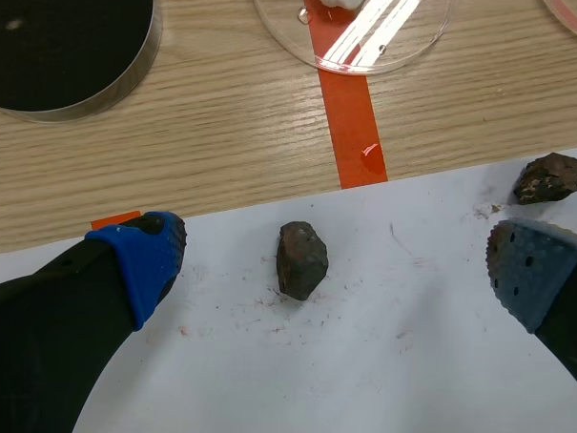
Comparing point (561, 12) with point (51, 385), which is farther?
point (561, 12)

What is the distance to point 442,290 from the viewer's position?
0.507ft

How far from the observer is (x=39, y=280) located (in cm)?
6.5

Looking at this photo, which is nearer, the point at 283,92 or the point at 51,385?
the point at 51,385

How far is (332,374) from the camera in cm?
14.8

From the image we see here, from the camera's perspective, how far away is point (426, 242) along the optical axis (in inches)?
6.16

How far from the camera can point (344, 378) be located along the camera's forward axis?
14.8cm

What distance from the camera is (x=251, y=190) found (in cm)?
15.6

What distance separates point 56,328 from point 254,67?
130 millimetres

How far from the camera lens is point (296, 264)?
0.13m

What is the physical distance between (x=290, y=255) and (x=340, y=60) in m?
0.09

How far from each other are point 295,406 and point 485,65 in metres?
0.17

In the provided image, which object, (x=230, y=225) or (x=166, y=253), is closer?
(x=166, y=253)

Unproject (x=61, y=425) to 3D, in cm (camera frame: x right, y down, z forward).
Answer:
(-4.2, 3.9, 6.9)

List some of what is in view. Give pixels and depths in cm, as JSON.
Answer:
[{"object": "rock", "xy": [302, 260], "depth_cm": 13.3}]

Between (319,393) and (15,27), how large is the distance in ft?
0.64

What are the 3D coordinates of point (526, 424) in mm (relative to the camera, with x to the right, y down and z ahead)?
(99, 87, 150)

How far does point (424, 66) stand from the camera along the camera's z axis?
0.17 m
